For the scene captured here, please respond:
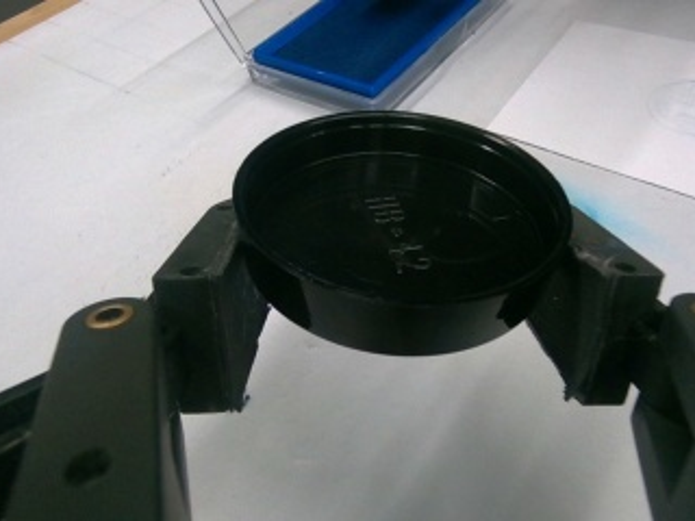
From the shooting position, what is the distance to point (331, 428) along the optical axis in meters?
0.14

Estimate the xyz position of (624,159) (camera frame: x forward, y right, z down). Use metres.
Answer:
(0.188, 0.113, -0.041)

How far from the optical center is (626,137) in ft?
0.64

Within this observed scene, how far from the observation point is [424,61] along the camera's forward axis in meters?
0.24

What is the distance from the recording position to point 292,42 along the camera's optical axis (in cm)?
25.8

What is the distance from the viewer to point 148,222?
8.25 inches

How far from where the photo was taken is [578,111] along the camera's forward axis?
0.21 m

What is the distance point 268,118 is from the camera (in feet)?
0.80

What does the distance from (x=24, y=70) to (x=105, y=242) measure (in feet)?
0.65

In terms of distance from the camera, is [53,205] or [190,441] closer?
[190,441]

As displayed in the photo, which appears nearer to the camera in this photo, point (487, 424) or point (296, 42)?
point (487, 424)

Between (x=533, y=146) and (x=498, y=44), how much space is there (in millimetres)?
85

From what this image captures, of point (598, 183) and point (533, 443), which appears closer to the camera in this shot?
point (533, 443)

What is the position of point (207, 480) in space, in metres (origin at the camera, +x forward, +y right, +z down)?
(0.139, -0.041, 0.064)

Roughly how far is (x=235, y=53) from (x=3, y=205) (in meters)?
0.15

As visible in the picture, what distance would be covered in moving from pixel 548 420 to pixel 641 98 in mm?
161

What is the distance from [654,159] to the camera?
185 millimetres
